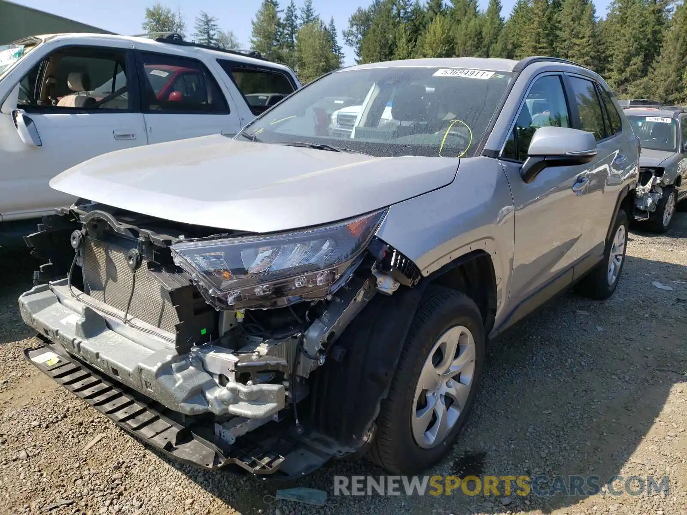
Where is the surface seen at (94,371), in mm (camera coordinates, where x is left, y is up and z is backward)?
(1145, -526, -2406)

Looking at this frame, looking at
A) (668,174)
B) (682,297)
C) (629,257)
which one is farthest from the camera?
(668,174)

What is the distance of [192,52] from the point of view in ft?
18.5

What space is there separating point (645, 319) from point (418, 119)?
302 centimetres

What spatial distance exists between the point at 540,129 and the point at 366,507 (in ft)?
6.45

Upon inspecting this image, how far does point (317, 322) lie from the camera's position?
193cm

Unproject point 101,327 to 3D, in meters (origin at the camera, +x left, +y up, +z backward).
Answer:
(1.07, -0.31, -2.32)

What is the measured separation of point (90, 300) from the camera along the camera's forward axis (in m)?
2.55

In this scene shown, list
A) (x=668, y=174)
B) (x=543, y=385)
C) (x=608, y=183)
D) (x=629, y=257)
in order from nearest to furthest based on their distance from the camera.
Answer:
(x=543, y=385) → (x=608, y=183) → (x=629, y=257) → (x=668, y=174)

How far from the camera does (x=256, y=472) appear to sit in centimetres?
183

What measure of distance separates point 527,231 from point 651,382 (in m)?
1.56

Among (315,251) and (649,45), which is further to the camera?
(649,45)

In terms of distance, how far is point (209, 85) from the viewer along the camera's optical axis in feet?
18.9

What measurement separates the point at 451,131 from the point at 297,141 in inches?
35.0

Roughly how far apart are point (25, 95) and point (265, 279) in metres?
4.05

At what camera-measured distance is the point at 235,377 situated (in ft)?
6.01

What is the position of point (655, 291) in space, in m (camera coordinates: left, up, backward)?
(-3.11, -0.34, -5.23)

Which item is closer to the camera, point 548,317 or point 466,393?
point 466,393

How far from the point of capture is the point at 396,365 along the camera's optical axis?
2029 millimetres

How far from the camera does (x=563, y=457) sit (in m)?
2.69

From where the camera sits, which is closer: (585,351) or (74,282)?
(74,282)

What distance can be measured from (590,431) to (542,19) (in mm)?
77576

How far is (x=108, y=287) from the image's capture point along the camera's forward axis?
2484mm
